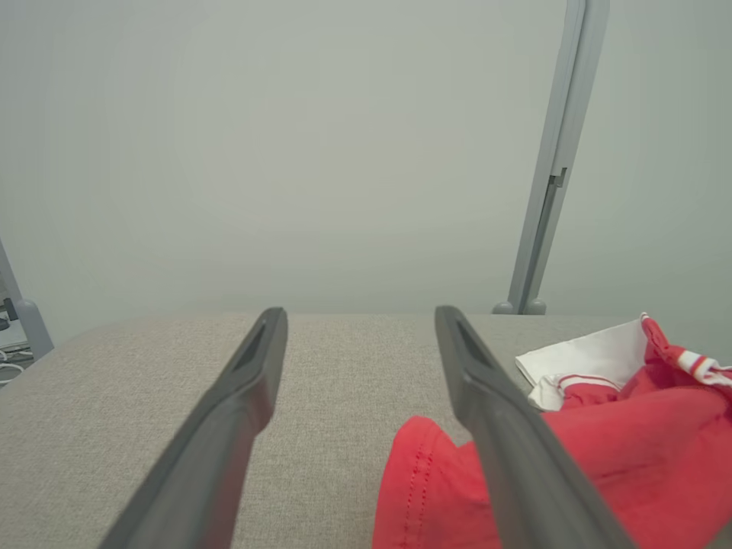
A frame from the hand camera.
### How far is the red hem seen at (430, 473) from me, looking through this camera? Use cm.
14.5

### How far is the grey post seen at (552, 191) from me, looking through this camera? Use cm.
68.1

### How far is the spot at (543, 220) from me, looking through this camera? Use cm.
70.3

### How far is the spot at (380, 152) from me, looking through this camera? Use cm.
63.8

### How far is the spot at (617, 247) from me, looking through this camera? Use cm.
72.2

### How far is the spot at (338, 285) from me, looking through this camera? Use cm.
73.2

